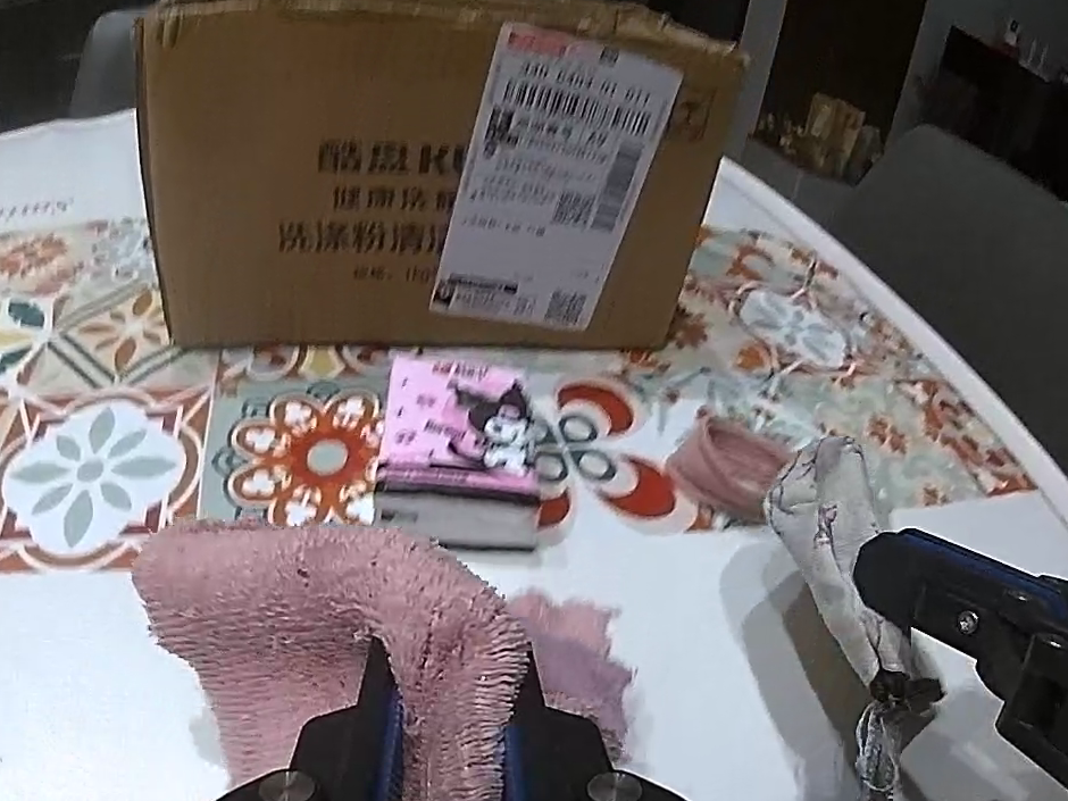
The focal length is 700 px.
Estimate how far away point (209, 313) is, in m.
0.276
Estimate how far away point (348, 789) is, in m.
0.079
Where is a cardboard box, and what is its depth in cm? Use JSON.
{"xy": [308, 110], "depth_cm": 21.9}
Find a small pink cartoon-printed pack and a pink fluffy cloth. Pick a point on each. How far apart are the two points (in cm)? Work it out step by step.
Small pink cartoon-printed pack: pixel (459, 423), depth ~ 22.7 cm
Pink fluffy cloth: pixel (270, 612), depth ~ 12.5 cm
Gap across the image ~ 5.7 cm
Depth gap = 22.7 - 12.5 = 10.2 cm
Straight-line distance = sqrt(gap across the image**2 + depth gap**2) = sqrt(5.7**2 + 10.2**2) = 11.7 cm
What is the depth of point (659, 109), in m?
0.231
